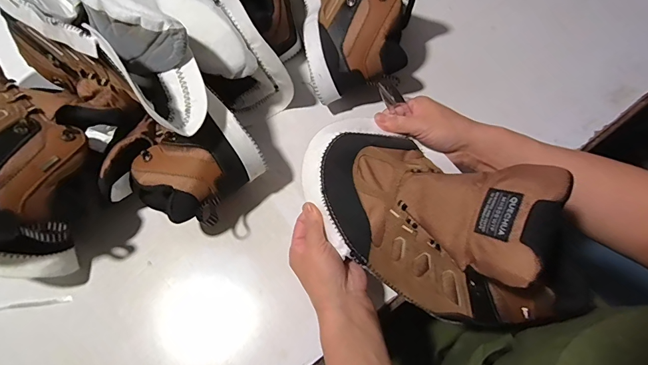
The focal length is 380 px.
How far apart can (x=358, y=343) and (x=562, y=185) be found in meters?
0.215

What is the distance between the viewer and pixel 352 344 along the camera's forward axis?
0.343m

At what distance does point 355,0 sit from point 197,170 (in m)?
0.277

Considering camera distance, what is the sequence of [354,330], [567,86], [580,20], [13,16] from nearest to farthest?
[354,330]
[13,16]
[567,86]
[580,20]

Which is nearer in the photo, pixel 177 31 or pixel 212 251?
pixel 177 31

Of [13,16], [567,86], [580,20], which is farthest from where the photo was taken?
[580,20]

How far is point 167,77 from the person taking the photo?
38.4cm

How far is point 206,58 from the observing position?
0.434 meters

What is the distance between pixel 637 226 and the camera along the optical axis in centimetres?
35.1

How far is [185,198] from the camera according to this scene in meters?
0.388

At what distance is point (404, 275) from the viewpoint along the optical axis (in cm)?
38.1

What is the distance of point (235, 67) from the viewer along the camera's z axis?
43.1 centimetres

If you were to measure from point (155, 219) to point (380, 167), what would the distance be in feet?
0.934

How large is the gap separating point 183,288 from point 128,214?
0.116 metres

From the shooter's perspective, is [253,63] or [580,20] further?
[580,20]

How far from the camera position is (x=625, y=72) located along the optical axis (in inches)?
20.54

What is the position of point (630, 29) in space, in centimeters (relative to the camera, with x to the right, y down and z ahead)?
(46.4, -23.1, 55.9)

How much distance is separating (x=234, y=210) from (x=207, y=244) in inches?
2.00

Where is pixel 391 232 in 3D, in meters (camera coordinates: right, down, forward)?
(0.067, 0.049, 0.375)

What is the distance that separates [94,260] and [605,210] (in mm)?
555

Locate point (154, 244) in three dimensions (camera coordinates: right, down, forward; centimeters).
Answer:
(-20.4, 7.4, 45.4)

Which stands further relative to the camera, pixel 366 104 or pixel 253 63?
pixel 366 104

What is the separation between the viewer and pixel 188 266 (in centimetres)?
44.5
